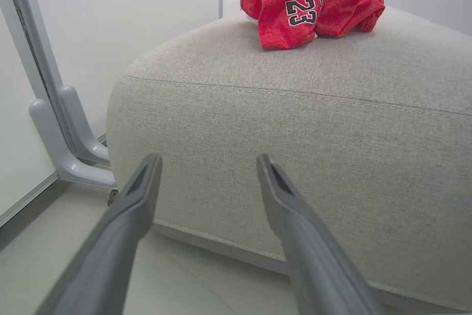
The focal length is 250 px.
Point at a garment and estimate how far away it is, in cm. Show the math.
Position in the image: (305, 1)
Edges: (242, 8), (384, 8)
Apparent span = 384 - 242 = 142 px
Physical span ~ 17.3 cm
Distance = focal length * physical span / apparent span = 250 * 17.3 / 142 = 30.5 cm
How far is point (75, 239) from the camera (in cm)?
49.6
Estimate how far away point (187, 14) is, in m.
1.056
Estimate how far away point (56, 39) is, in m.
0.506
